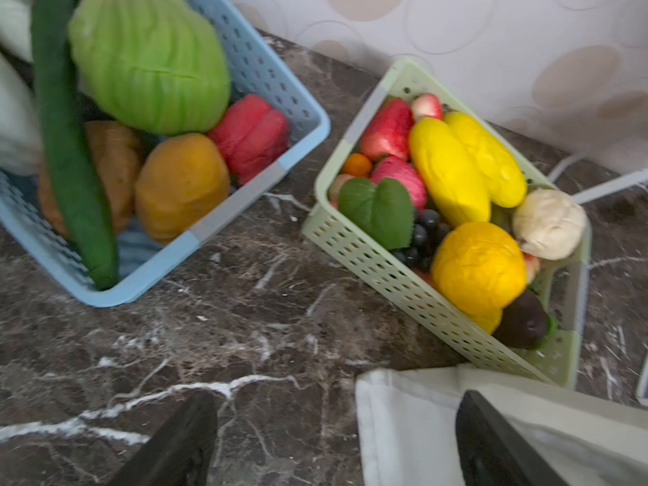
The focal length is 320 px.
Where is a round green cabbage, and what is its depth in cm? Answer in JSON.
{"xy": [148, 56], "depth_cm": 18.9}
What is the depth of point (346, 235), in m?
0.268
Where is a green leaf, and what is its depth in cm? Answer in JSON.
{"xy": [378, 208], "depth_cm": 26.9}
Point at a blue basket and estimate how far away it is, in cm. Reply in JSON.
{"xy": [261, 76], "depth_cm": 29.0}
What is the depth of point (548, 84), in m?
0.466
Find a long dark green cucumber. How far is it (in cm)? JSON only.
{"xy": [79, 190], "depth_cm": 19.2}
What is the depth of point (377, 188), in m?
0.274
